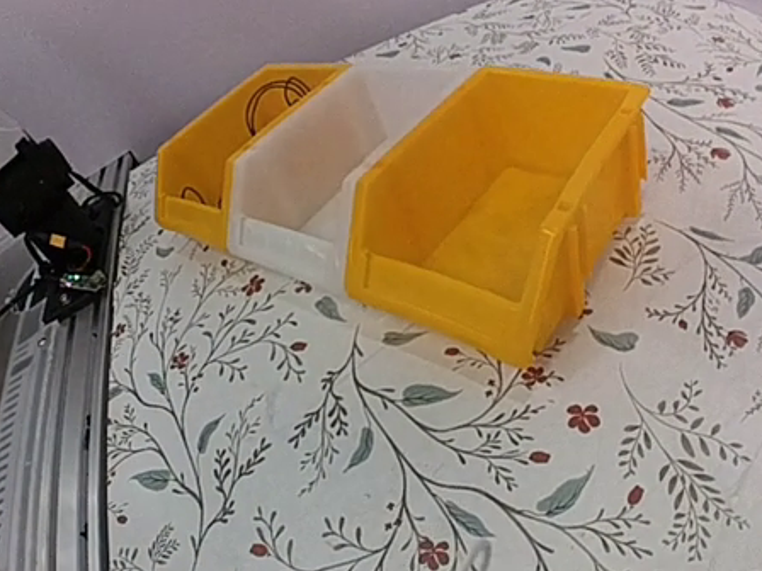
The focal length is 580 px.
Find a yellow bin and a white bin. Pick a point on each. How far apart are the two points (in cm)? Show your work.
Yellow bin: at (487, 216), depth: about 37.4 cm
White bin: at (295, 179), depth: about 41.7 cm
Offset across the image: about 13.9 cm
Depth offset = 41.7 - 37.4 = 4.3 cm
Total distance = sqrt(offset across the image^2 + depth offset^2) = sqrt(13.9^2 + 4.3^2) = 14.5 cm
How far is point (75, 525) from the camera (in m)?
0.328
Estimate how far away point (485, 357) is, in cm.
31.0
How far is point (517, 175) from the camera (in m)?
0.390
